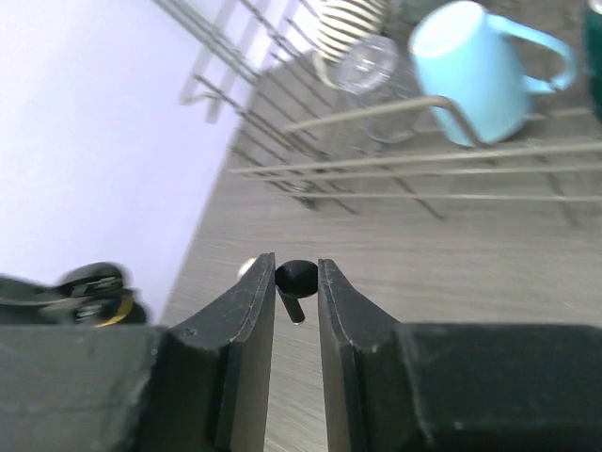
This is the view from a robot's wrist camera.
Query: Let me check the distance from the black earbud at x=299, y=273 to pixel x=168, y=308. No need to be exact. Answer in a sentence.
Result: Measured point to point, the black earbud at x=299, y=273 and pixel x=168, y=308 are 0.64 m apart.
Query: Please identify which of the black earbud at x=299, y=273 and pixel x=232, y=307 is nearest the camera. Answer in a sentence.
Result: Of the black earbud at x=299, y=273 and pixel x=232, y=307, the shallower in depth is pixel x=232, y=307.
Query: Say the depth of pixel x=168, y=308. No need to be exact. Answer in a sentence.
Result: Along the camera's viewing axis, pixel x=168, y=308 is 0.72 m out.
